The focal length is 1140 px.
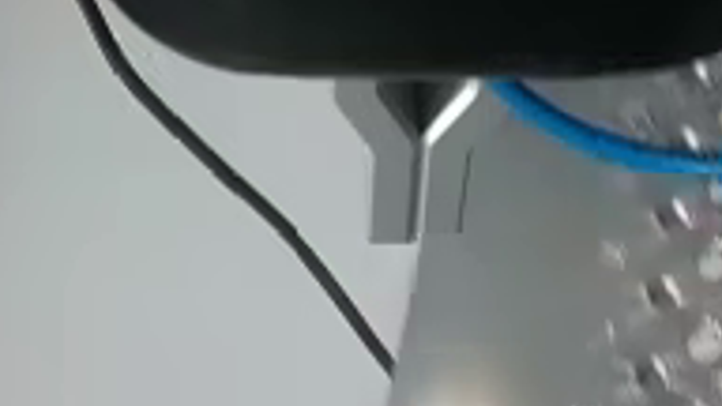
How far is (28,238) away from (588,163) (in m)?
0.952

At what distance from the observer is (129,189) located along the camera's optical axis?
1.132 metres

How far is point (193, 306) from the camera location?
1.050 m

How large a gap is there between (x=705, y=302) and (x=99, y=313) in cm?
88.5

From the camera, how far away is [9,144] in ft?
4.006

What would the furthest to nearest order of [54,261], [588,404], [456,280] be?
1. [54,261]
2. [456,280]
3. [588,404]

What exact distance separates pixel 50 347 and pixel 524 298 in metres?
0.883

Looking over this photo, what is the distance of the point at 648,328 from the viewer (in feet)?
0.885

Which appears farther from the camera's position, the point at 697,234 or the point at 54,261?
the point at 54,261

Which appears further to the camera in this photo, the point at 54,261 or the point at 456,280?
the point at 54,261

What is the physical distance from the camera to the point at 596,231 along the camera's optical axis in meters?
0.285

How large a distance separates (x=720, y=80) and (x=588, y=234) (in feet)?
0.170

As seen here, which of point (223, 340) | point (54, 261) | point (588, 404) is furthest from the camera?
point (54, 261)

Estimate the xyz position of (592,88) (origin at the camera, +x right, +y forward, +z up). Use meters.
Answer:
(0.061, 0.303, 0.030)

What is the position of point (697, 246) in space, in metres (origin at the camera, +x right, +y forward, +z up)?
(0.080, 0.274, -0.010)

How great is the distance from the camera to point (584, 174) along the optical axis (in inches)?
11.49

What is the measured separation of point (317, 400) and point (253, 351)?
79mm

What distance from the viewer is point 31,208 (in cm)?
117.1

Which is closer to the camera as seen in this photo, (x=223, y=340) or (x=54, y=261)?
(x=223, y=340)

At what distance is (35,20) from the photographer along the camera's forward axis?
4.213ft

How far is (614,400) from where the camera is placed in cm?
26.6

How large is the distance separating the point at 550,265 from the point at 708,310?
3.9 cm

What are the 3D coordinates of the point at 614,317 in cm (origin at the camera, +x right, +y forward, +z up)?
(6.0, 27.4, -2.7)
